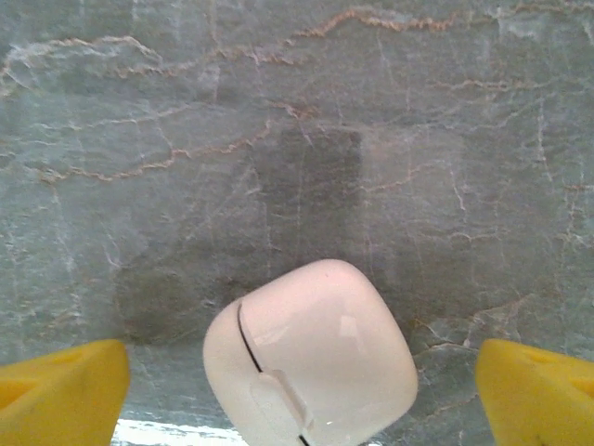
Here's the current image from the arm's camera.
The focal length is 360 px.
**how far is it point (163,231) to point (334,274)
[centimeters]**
4.7 cm

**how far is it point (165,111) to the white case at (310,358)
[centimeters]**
7.1 cm

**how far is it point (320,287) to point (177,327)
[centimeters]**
4.5 cm

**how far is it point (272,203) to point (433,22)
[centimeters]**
6.1 cm

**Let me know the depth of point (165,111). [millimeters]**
93 mm

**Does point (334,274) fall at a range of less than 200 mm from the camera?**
yes

